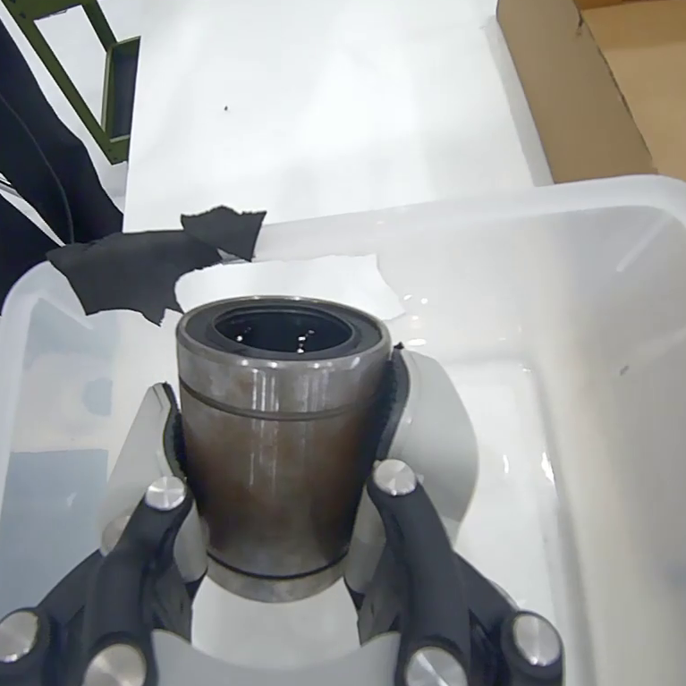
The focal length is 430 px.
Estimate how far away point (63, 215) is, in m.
0.659
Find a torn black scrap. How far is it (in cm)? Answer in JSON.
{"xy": [116, 272], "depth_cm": 12.4}
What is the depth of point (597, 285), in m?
0.127
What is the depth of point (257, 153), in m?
0.253
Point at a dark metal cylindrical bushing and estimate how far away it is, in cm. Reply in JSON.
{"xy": [279, 380], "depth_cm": 8.4}
